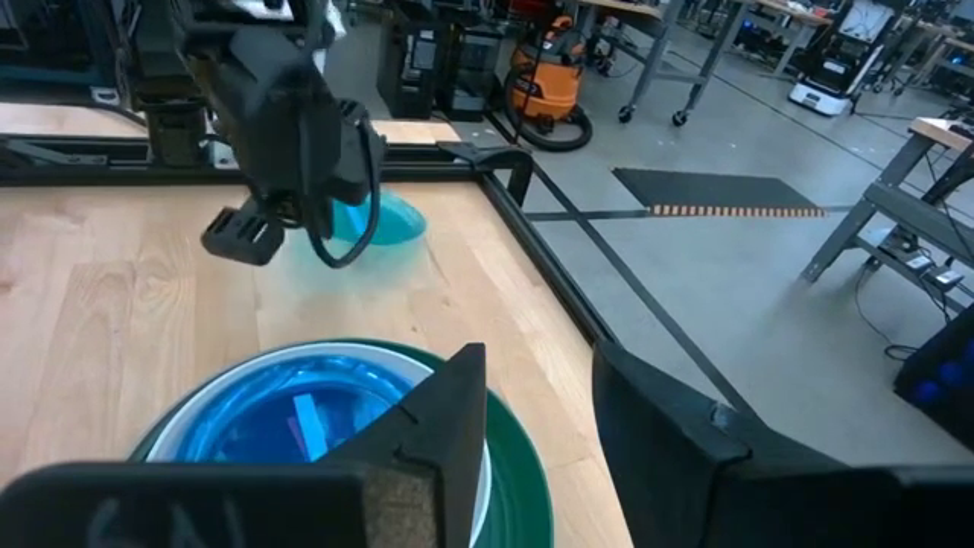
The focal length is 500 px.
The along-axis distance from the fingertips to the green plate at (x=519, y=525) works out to thirteen centimetres.
